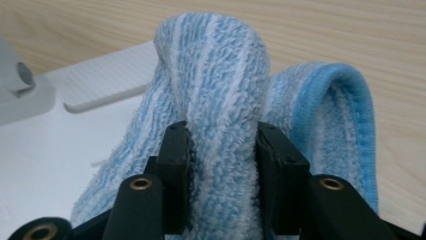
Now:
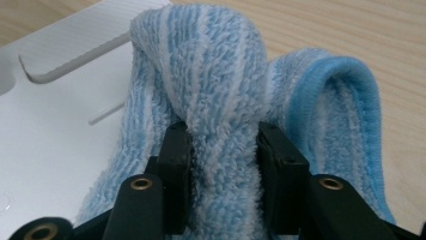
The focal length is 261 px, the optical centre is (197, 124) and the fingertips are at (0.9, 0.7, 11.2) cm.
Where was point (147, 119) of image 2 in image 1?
[151, 119]
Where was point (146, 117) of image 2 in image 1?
[148, 116]
